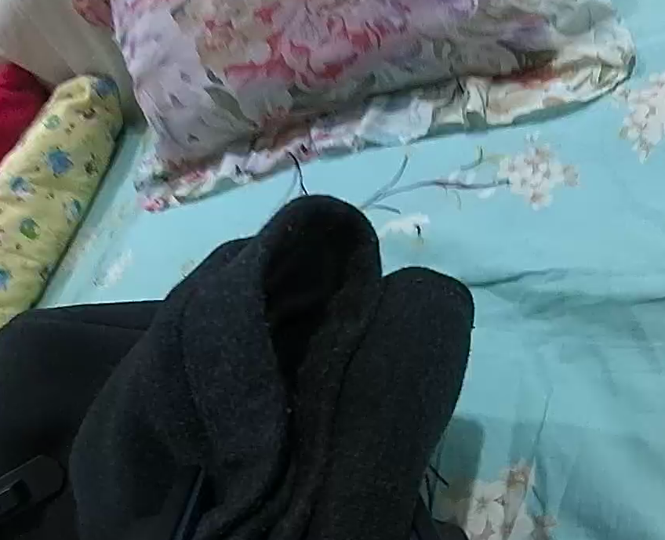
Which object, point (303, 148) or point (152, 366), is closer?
point (152, 366)

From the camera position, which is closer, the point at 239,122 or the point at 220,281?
the point at 220,281

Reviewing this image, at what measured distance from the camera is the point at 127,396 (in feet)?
0.418

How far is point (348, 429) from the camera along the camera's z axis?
100 mm

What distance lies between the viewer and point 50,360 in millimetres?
194

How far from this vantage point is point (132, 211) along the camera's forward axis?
1.615 feet

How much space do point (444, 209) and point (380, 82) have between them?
122mm

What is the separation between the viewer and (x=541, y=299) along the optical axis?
187 mm

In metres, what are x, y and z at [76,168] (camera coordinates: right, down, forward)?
(-0.318, -0.140, 0.544)

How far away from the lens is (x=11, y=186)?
49.5 centimetres

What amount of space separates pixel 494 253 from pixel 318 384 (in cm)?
13.9

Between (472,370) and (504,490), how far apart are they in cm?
5.2

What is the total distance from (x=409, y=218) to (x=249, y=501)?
0.196 m

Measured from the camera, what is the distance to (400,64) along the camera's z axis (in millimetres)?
302

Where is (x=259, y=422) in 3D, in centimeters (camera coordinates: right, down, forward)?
(-1.6, 3.3, 10.1)

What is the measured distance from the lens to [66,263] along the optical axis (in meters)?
0.532

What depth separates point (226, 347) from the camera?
109mm

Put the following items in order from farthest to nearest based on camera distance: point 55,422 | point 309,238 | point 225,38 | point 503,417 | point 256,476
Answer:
point 225,38 → point 55,422 → point 503,417 → point 309,238 → point 256,476

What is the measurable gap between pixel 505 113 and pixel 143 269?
0.310m

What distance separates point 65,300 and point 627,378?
510 millimetres

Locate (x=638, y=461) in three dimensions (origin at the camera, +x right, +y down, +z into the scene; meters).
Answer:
(0.105, 0.058, 0.129)

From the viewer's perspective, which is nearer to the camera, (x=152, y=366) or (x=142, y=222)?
(x=152, y=366)

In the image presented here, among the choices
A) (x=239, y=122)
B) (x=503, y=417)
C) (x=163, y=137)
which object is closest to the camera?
(x=503, y=417)
